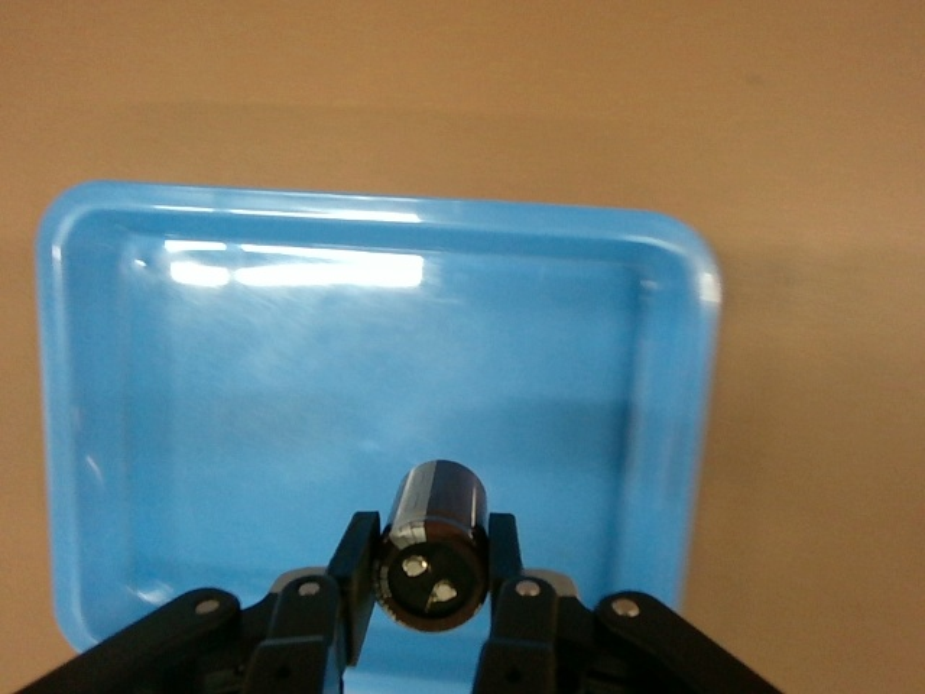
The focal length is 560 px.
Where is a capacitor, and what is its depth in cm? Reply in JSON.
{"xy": [434, 542], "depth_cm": 13.6}
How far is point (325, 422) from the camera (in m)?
0.31
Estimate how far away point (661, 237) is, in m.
0.25
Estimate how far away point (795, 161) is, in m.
0.28
